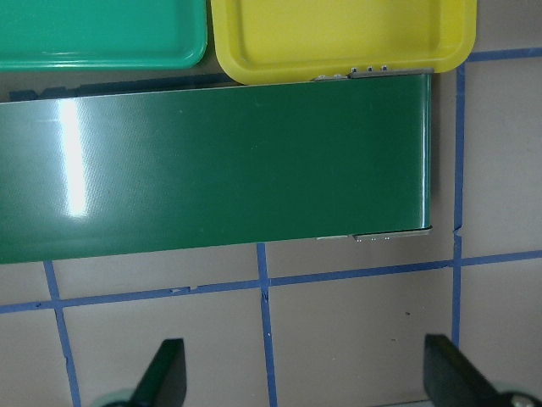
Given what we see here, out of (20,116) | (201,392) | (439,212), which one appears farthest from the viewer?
(201,392)

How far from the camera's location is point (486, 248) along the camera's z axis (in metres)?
0.482

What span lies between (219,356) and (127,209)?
0.231 meters

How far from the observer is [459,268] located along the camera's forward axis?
48.5 centimetres

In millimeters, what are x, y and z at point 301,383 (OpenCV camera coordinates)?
(38, 231, 508)

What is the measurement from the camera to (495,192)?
1.530ft

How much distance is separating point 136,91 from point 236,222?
181mm

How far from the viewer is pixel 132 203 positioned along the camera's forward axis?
1.221ft

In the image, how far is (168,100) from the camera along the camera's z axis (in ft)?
1.167

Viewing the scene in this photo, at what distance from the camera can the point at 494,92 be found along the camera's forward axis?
0.440m

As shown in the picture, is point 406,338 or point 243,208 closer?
point 243,208

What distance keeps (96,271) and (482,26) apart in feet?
1.677

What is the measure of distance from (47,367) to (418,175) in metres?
0.488

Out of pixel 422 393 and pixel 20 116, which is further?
pixel 422 393

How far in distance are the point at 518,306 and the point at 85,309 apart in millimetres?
540

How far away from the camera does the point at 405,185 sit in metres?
0.384

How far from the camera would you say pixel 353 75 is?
1.184 feet

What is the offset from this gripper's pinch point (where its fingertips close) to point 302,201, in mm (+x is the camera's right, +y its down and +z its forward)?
(17, -61, 221)

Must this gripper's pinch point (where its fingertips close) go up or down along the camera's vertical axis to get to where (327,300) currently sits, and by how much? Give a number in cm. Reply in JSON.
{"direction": "down", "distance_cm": 6.0}

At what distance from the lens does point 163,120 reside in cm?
35.9

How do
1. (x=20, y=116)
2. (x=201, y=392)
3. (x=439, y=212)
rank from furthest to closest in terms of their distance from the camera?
1. (x=201, y=392)
2. (x=439, y=212)
3. (x=20, y=116)

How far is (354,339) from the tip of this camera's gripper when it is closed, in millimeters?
367

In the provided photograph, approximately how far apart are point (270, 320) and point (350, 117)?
263 mm

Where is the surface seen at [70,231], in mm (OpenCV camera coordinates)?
(-192, 26, 374)

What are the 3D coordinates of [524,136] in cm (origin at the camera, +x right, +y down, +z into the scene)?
(29.2, -8.0, 45.4)

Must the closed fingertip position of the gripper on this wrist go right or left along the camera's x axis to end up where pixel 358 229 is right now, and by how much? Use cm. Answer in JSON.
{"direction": "right", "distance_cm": 7.3}

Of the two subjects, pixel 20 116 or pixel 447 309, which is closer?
pixel 20 116
